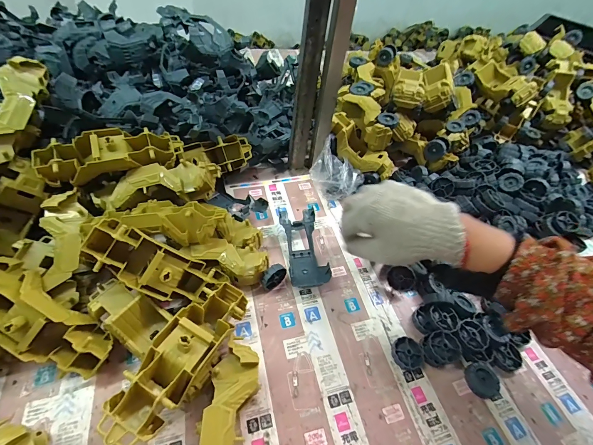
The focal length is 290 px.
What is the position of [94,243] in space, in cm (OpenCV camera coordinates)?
(-23.5, 2.4, 34.2)

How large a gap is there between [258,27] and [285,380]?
77.96 inches

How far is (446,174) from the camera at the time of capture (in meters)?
0.570

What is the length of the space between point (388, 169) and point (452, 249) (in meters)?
0.284

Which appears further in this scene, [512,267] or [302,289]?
[302,289]

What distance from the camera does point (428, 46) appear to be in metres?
1.749

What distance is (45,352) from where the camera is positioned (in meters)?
0.322

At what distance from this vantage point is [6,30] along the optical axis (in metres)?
0.540

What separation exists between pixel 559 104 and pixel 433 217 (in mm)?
598

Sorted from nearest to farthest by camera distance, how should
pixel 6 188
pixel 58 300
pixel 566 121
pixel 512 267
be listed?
1. pixel 512 267
2. pixel 58 300
3. pixel 6 188
4. pixel 566 121

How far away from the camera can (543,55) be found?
71.1 cm

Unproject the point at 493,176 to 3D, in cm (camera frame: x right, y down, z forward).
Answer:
(36.8, -8.5, 54.8)

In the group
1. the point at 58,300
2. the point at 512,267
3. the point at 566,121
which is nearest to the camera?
the point at 512,267

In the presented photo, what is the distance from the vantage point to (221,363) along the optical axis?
0.323 m

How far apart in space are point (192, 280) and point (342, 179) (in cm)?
30.8

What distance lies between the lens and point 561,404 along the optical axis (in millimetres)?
375

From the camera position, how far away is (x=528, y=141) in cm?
68.2

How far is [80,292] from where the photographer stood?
14.60 inches

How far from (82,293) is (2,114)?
0.240 metres

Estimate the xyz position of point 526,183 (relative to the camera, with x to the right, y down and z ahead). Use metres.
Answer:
(0.415, -0.070, 0.531)

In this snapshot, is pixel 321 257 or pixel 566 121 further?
pixel 566 121

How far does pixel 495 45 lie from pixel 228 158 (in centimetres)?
83.7

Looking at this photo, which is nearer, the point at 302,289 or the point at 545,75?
the point at 302,289
